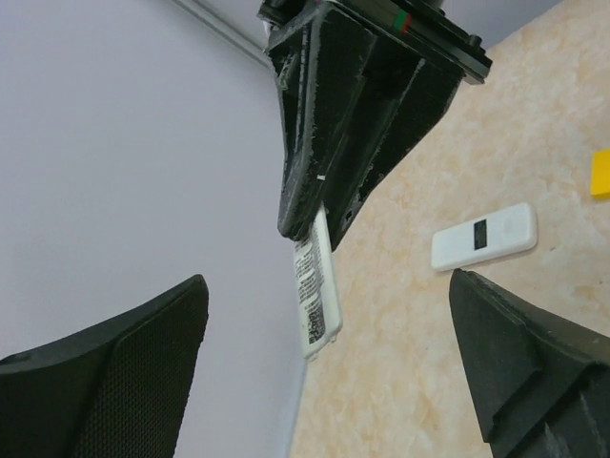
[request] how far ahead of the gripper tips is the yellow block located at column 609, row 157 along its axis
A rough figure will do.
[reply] 23 cm in the pointing direction.
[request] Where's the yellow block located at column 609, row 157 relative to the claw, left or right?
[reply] Right, judging by the image.
